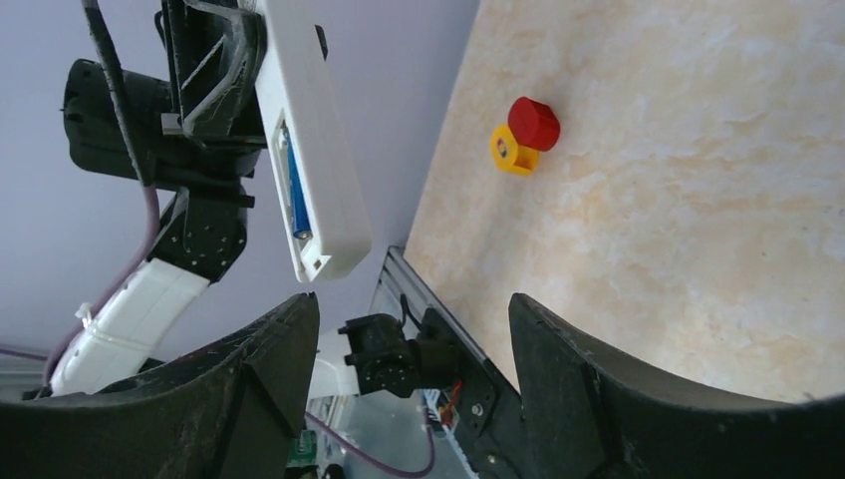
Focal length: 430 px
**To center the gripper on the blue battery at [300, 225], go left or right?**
left

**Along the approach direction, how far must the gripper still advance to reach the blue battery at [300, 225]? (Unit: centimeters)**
2.2 cm

